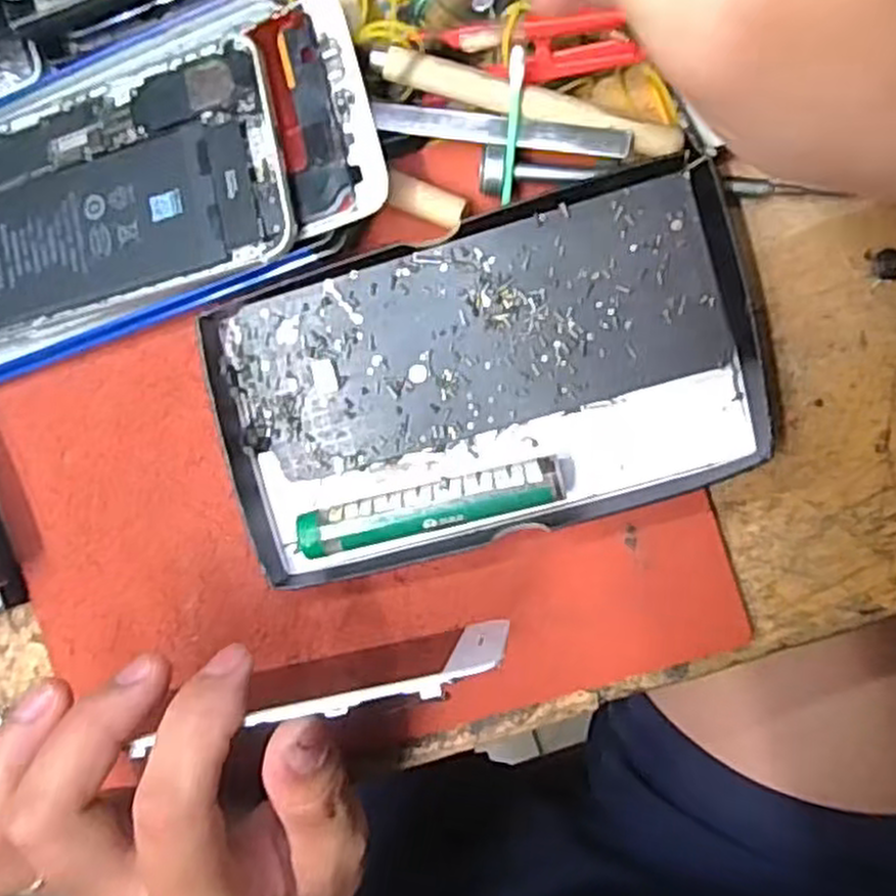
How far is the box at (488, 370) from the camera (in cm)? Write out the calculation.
Edge pixels: (227, 461), (760, 301)
Actual size ≈ 19.2 cm
Size in the image = sqrt((760 - 227)^2 + (461 - 301)^2) = 556 px
Focal length ≈ 810 px
Distance from the camera = focal length * actual size / size in the image = 810 * 19.2 / 556 = 28.0 cm
